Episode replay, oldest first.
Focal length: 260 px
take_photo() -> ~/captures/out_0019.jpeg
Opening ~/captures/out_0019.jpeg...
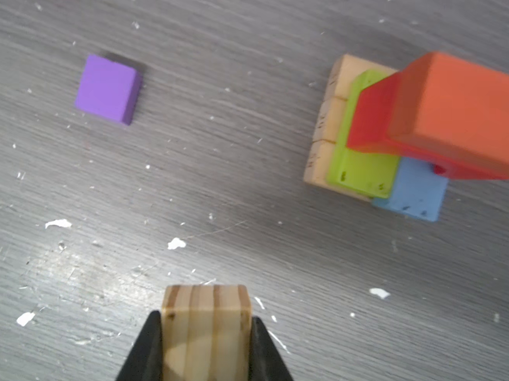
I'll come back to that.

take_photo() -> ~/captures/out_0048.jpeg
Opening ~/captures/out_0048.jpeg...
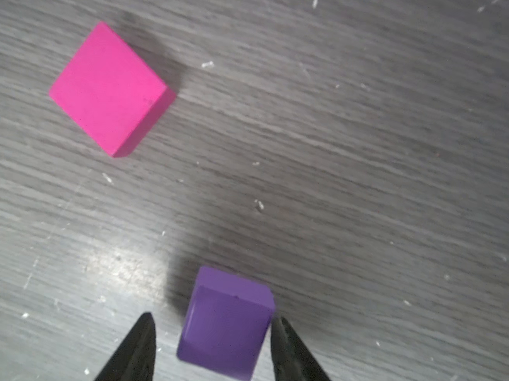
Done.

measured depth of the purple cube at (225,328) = 9 cm
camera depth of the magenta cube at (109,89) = 8 cm
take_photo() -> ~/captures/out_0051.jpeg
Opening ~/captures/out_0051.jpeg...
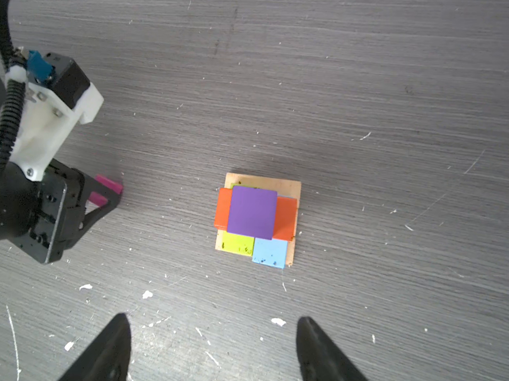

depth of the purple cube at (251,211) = 17 cm
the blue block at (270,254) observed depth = 24 cm
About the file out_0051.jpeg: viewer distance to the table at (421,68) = 28 cm
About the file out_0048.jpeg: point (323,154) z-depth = 10 cm
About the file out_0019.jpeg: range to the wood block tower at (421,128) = 10 cm
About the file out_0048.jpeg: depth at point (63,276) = 10 cm
